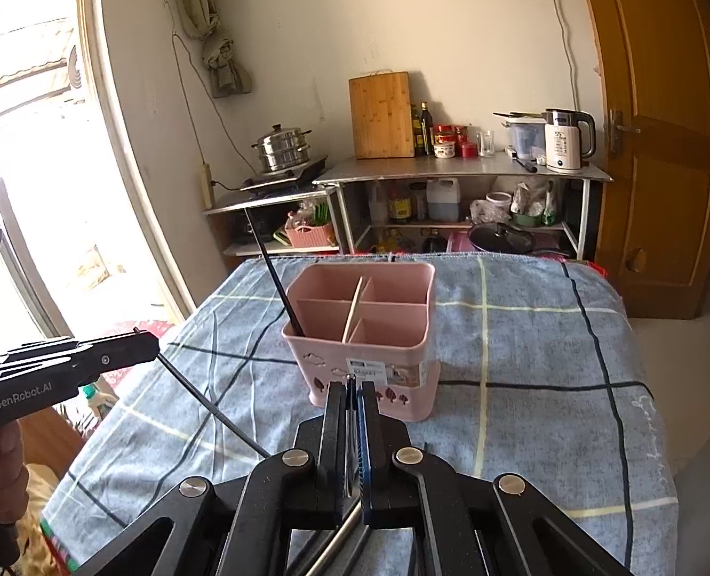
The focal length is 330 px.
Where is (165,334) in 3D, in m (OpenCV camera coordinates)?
(-1.215, 0.282, 1.846)

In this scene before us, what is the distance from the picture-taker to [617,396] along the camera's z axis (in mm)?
275

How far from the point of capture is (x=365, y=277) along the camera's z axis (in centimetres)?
36.6

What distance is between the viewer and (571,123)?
2.878 feet

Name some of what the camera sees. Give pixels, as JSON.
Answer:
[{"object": "thin dark chopstick", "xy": [212, 410]}]

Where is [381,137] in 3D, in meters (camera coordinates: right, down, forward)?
(0.134, -0.745, 1.503)

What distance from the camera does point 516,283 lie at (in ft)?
1.657

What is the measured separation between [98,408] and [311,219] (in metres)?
1.258

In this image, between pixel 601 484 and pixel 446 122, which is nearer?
pixel 601 484

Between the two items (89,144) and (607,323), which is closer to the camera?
(607,323)

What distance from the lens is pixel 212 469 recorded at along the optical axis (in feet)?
1.013

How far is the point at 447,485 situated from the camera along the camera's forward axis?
0.212ft

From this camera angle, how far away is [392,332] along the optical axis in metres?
0.330

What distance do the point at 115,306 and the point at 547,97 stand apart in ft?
11.837

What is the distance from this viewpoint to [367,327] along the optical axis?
339 mm

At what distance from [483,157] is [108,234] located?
11.319 ft

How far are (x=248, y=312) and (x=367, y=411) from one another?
52.5cm

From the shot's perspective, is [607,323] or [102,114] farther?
[102,114]
